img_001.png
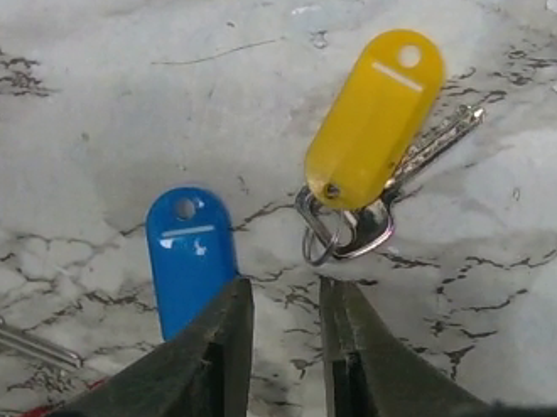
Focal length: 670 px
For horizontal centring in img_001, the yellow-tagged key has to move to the left.
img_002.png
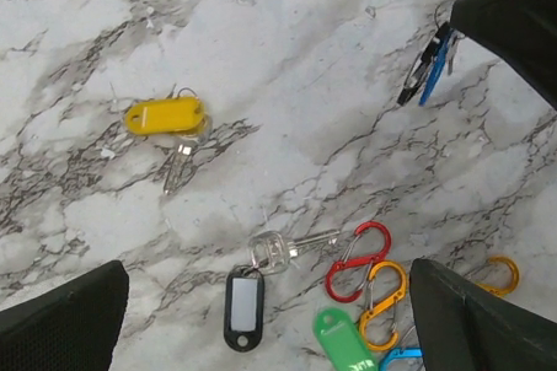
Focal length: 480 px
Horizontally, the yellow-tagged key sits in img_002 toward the left.
